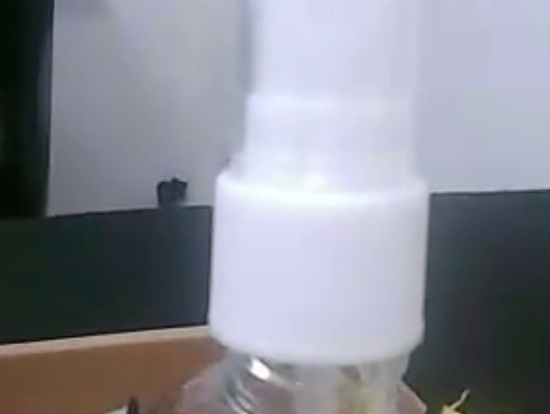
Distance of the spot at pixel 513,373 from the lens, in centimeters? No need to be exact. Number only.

33

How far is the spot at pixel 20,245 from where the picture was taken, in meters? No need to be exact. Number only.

0.37

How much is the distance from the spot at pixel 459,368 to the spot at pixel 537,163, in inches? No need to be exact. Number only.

22

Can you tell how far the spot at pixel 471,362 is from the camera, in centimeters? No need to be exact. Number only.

34

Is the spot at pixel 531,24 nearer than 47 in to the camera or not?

yes

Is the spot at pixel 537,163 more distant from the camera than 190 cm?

no

